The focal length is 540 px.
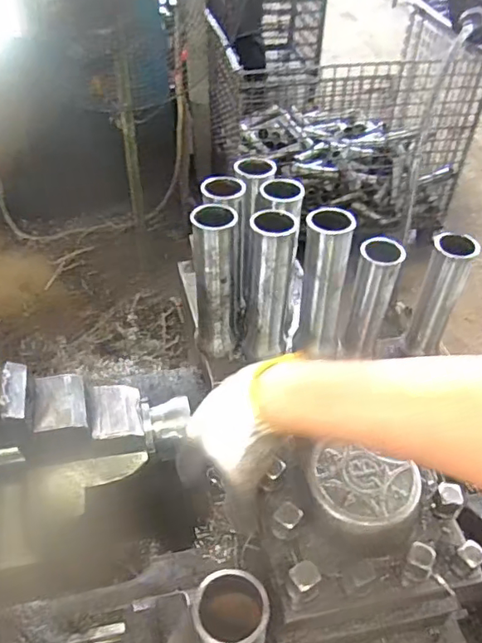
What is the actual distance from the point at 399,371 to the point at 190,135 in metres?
2.009

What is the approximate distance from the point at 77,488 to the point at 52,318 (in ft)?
5.445

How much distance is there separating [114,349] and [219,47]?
1158 millimetres

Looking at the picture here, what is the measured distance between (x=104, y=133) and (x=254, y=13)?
909 mm

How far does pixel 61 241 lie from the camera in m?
2.370

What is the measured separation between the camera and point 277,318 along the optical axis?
25.48 inches

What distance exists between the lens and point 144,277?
2079 mm

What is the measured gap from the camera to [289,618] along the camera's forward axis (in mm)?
362

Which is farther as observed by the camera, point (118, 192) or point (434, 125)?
point (118, 192)

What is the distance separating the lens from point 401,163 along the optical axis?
2.264 meters

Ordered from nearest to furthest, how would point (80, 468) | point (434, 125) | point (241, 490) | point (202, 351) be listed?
point (241, 490) < point (80, 468) < point (202, 351) < point (434, 125)

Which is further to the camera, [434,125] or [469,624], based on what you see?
[434,125]

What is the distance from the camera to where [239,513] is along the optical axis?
40.0 cm

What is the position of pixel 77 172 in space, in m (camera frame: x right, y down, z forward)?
(-0.704, -0.635, 2.361)

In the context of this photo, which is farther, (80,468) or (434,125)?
(434,125)

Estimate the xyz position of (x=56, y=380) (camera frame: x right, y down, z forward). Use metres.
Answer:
(-0.166, 0.053, 0.480)

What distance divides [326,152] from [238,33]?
892mm

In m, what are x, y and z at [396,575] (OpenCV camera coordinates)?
(0.113, 0.184, 0.376)

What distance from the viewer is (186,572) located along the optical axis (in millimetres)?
572

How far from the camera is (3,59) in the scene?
2.152 meters

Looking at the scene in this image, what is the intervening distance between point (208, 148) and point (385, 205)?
0.742 meters

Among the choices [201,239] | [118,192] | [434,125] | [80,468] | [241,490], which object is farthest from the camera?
[118,192]

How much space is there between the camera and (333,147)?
208.2 cm
